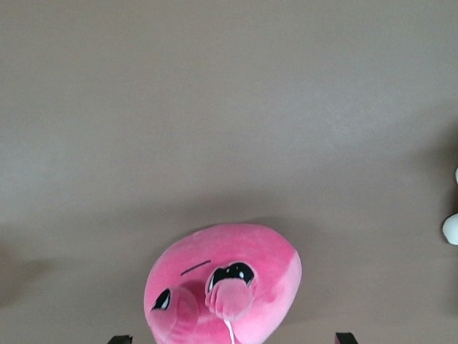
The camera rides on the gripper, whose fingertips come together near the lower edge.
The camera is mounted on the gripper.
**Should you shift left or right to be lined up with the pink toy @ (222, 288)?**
left

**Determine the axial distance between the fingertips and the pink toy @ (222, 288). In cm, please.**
12

